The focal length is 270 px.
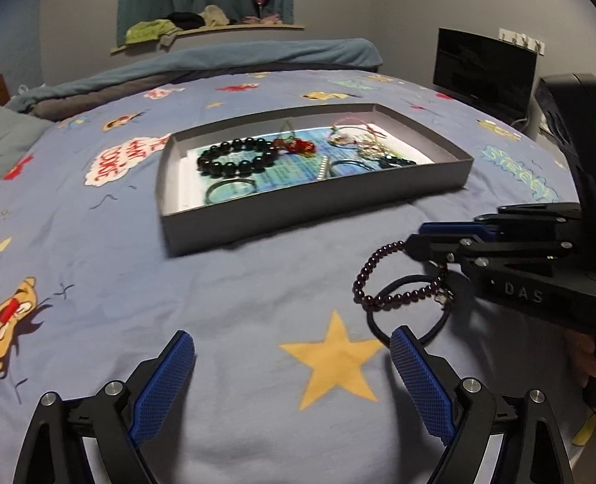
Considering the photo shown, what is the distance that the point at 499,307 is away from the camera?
0.131 meters

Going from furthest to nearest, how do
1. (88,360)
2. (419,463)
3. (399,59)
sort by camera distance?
(399,59)
(88,360)
(419,463)

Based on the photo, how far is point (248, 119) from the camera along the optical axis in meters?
0.309

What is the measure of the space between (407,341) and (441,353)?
0.040m

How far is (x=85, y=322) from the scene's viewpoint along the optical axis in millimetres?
122

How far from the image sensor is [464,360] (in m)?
0.110

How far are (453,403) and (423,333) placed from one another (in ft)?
0.225

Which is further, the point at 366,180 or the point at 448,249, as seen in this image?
the point at 366,180

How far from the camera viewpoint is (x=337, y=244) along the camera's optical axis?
17.6cm

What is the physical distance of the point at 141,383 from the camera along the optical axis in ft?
0.222

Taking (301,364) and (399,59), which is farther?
(399,59)

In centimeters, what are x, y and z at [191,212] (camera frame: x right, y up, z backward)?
(-6.7, 1.9, -15.6)

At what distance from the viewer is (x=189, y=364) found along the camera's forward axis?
10.5cm

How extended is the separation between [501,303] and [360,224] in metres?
0.116

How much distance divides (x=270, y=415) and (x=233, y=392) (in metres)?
0.020

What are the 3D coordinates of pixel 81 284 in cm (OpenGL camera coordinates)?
(-16.2, -2.9, -14.7)

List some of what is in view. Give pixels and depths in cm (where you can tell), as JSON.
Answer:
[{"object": "blue cartoon-print sheet", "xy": [249, 286], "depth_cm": 15.0}, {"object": "black hair tie", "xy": [403, 316]}]

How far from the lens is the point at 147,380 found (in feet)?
0.229
